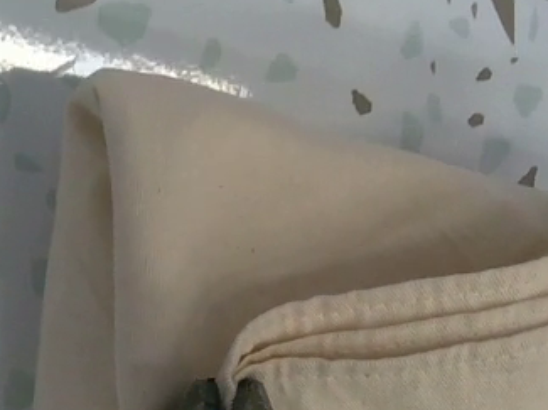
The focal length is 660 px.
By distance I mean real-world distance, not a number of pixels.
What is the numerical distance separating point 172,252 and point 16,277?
7.5cm

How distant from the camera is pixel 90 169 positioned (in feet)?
0.555

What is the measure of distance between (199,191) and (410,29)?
5.92 inches

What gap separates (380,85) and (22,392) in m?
0.178

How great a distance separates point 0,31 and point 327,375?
132 mm

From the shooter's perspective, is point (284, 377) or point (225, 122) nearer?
point (284, 377)

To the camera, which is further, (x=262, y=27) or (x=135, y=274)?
(x=262, y=27)

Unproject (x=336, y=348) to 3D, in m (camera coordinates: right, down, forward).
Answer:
(0.014, 0.032, 0.146)

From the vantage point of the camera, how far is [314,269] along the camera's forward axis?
0.179 m

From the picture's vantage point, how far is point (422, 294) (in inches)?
5.95

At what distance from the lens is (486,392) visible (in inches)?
6.15

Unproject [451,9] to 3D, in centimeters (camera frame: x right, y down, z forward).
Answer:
(7.5, -8.2, 28.8)

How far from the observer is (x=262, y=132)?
181 millimetres

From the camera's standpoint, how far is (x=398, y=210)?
0.652ft

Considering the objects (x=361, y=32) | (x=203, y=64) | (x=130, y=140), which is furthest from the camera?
(x=361, y=32)

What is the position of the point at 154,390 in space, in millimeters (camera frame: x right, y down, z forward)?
(-26, 40, 138)

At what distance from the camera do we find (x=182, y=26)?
220mm

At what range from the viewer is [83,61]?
204mm

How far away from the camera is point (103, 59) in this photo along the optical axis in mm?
207

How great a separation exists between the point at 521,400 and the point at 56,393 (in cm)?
12.2

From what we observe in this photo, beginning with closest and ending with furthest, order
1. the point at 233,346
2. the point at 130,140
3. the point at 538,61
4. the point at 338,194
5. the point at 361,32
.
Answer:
the point at 233,346 → the point at 130,140 → the point at 338,194 → the point at 361,32 → the point at 538,61

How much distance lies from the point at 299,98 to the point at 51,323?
126 mm

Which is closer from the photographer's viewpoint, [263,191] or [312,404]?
[312,404]
